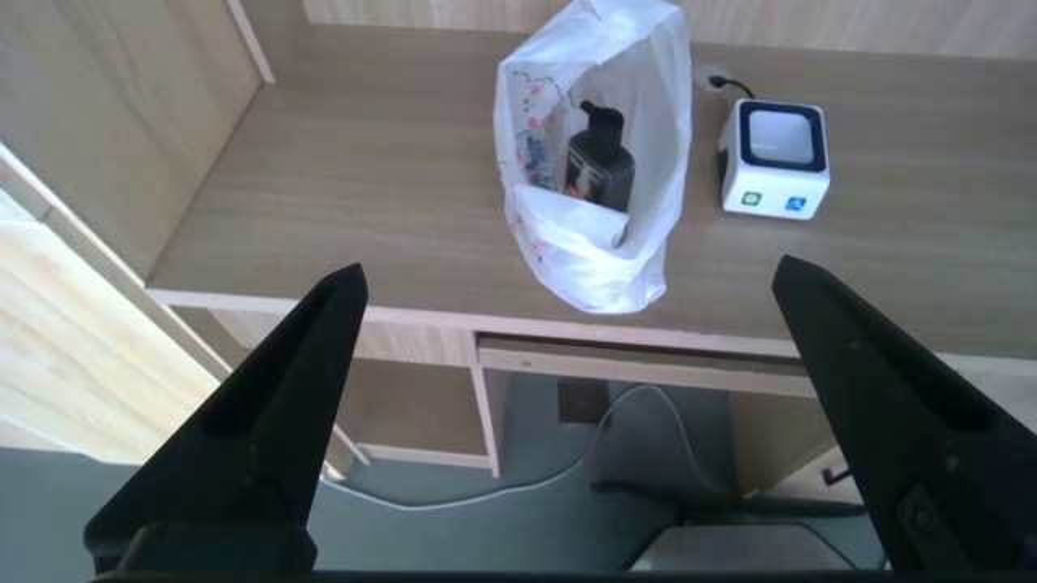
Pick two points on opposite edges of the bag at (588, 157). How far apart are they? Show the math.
True span: about 17.8 cm
Edges: (498, 157), (687, 157)
Span in the image = 687 - 498 = 189 px
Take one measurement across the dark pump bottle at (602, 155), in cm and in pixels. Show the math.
True span: about 6.1 cm
Edges: (569, 148), (634, 162)
Span in the image = sqrt((634 - 569)^2 + (162 - 148)^2) = 66 px
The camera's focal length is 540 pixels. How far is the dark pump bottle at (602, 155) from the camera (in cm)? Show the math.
Depth = focal length * true span / span in the image = 540 * 6.1 / 66 = 49.9 cm
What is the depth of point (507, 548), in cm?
106.7
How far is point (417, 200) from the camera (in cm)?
59.6
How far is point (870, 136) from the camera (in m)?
0.655
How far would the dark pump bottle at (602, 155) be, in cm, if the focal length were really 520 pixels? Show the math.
Depth = focal length * true span / span in the image = 520 * 6.1 / 66 = 48.1 cm
